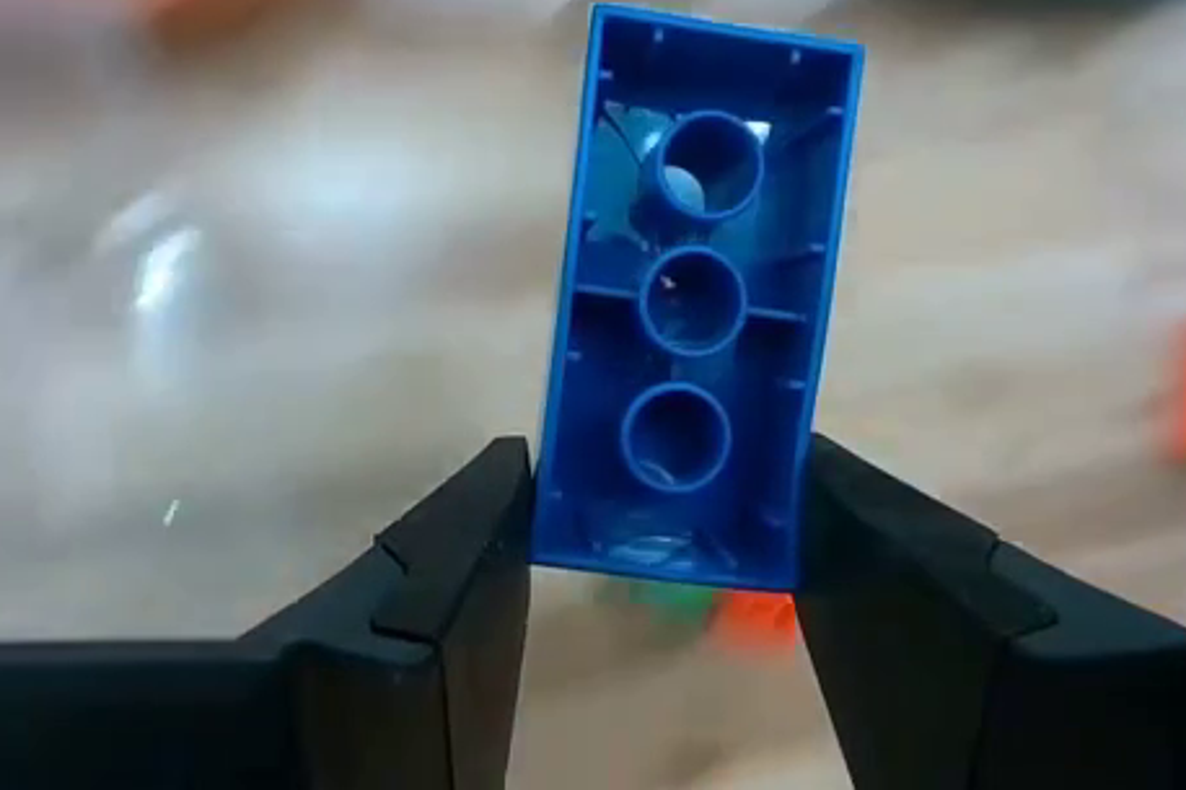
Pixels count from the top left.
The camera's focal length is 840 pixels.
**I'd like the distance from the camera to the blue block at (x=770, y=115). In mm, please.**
102 millimetres.

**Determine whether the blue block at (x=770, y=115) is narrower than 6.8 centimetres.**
Yep.

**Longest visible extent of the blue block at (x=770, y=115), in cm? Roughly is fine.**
6 centimetres.

